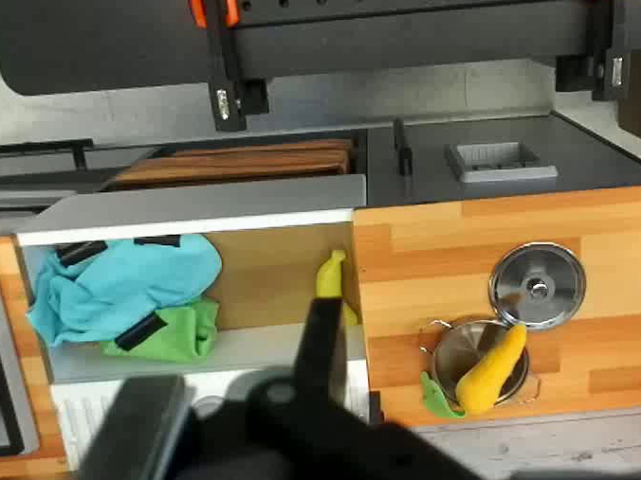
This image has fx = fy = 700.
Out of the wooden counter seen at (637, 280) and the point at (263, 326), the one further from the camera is the point at (263, 326).
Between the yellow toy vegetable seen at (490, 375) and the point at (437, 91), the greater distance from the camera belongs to the point at (437, 91).
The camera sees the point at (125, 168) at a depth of 100.8 cm.
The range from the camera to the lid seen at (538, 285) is 66.3 cm.
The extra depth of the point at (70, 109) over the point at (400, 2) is 74.6 cm.
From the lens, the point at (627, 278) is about 65.6 cm away.
